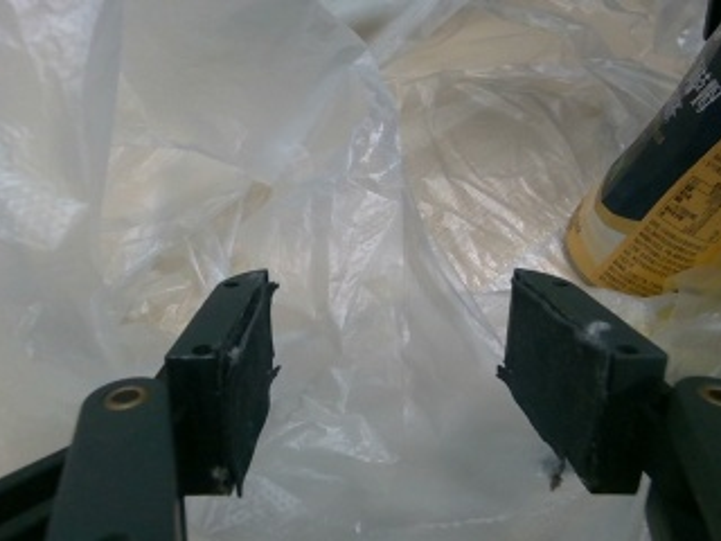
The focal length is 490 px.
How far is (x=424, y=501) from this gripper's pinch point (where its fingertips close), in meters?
0.071

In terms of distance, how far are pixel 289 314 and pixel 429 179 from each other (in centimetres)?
9.9

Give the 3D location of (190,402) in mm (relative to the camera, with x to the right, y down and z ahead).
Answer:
(-25, 19, 70)

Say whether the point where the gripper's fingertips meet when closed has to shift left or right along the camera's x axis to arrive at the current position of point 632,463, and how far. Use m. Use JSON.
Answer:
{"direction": "right", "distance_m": 0.034}

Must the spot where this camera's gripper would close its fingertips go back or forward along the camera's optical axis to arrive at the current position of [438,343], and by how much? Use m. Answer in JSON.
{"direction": "forward", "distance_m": 0.062}

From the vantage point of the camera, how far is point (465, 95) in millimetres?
273

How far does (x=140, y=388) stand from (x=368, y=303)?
0.383 feet

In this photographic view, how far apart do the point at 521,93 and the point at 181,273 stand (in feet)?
0.695

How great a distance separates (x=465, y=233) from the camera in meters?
0.215

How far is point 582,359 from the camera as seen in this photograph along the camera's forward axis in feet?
0.250

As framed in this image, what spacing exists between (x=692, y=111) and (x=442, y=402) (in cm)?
12.8

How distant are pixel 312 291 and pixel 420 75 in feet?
0.526

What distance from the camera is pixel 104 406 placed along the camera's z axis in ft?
0.210

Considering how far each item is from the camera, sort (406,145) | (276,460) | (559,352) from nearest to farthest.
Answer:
1. (559,352)
2. (276,460)
3. (406,145)

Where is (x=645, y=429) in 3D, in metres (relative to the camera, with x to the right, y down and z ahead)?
(0.041, 0.023, 0.071)

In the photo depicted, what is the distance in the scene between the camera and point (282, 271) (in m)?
0.186

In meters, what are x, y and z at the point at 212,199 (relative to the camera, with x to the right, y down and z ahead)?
(-0.058, -0.028, 0.189)

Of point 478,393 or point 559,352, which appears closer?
point 559,352

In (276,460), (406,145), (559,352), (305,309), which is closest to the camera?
(559,352)

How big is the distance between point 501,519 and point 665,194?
0.128 m

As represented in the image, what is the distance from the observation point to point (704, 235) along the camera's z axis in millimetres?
180

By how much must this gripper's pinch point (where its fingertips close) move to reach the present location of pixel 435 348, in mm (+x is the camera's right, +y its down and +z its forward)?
(19, 20, 61)

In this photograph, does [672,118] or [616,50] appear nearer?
[672,118]

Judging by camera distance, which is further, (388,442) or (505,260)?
(505,260)

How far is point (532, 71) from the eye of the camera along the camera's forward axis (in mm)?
274

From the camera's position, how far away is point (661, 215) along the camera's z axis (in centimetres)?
18.4

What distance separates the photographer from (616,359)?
2.74 inches
